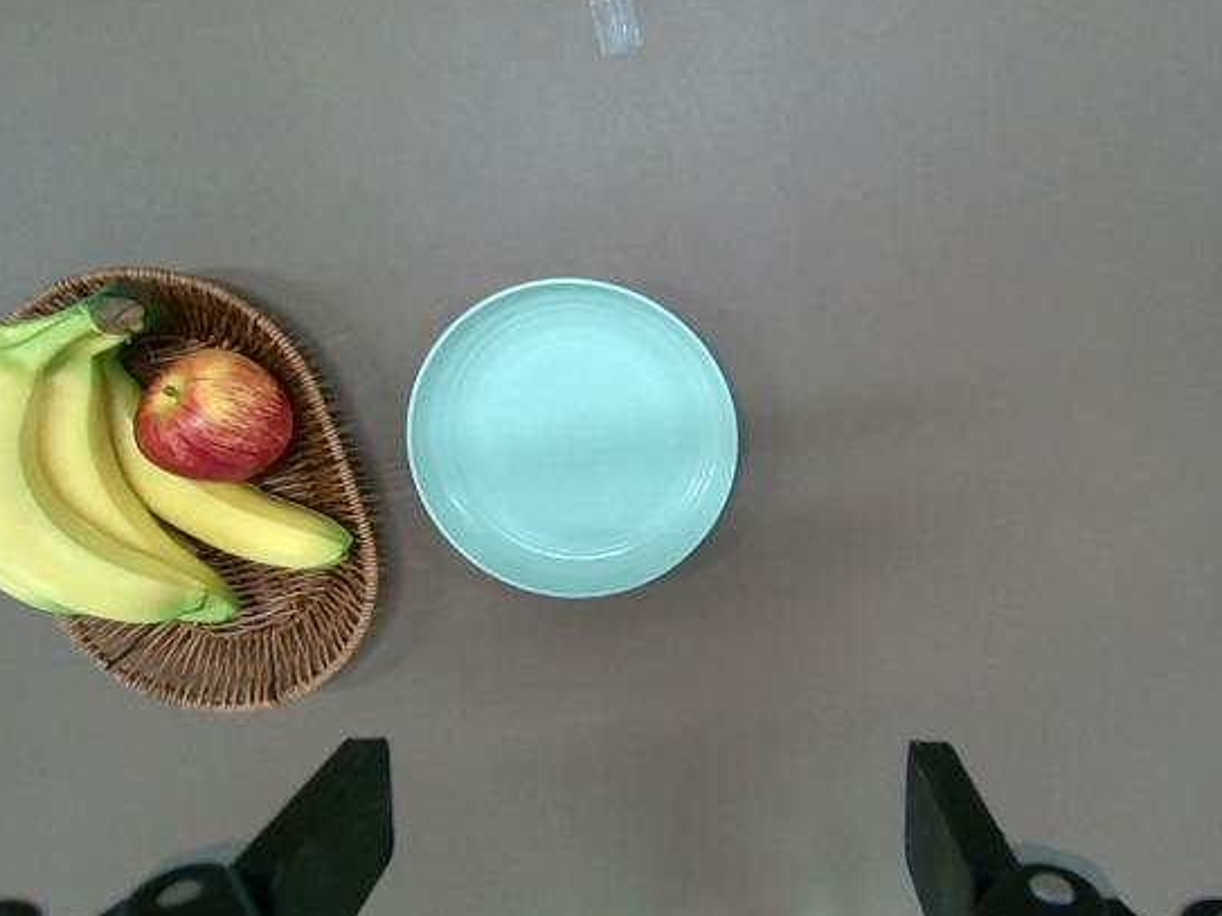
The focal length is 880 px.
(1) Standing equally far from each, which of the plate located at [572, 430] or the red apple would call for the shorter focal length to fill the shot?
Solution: the plate
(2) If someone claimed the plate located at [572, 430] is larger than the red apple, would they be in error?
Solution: no
